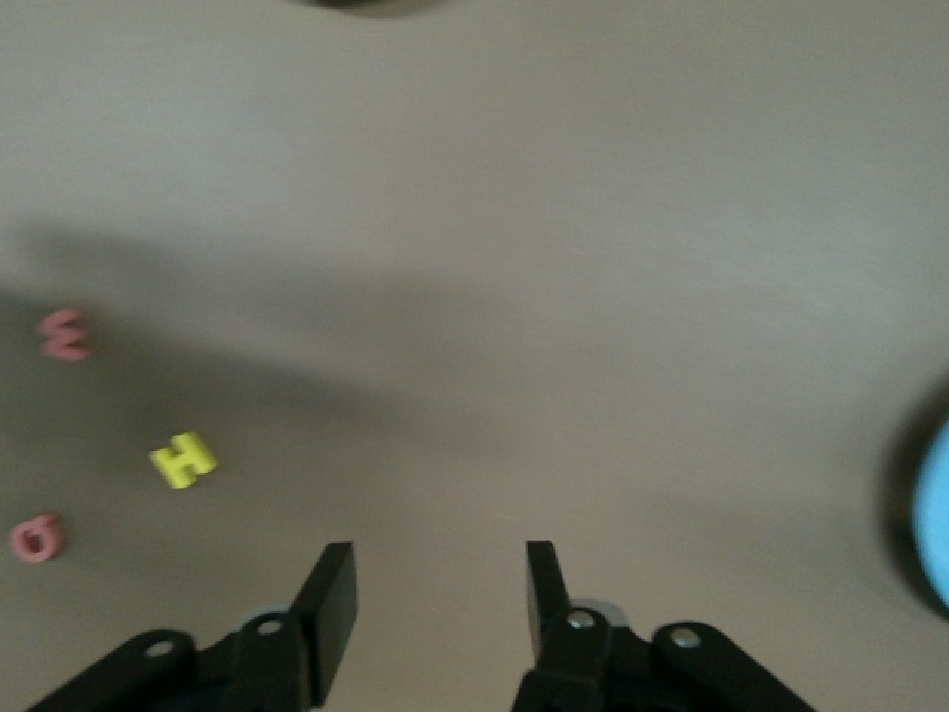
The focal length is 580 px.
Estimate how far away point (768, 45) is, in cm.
32.1
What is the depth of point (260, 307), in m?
0.376
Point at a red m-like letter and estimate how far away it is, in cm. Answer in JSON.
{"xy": [65, 334], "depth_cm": 38.5}
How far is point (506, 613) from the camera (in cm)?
38.9
